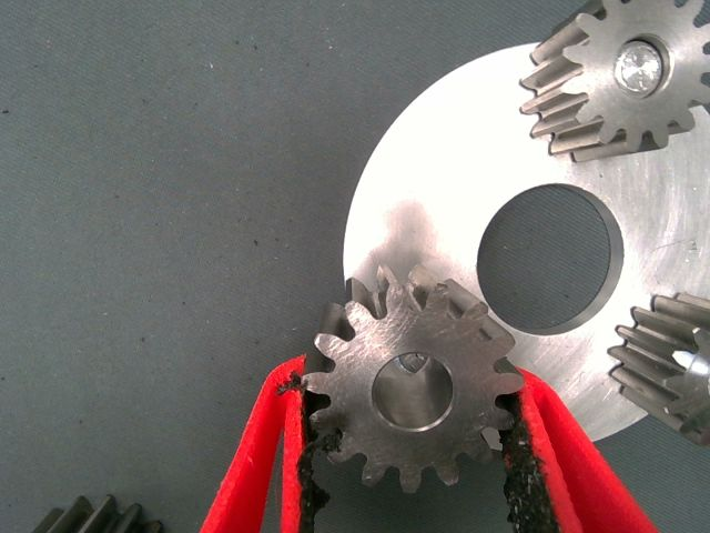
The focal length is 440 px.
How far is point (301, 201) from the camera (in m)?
0.14
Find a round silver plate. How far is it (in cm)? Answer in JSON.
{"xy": [459, 154], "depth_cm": 13.9}
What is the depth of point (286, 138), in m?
0.14
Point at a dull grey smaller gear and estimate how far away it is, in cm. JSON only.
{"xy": [661, 372], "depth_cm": 13.2}
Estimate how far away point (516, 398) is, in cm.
8.2
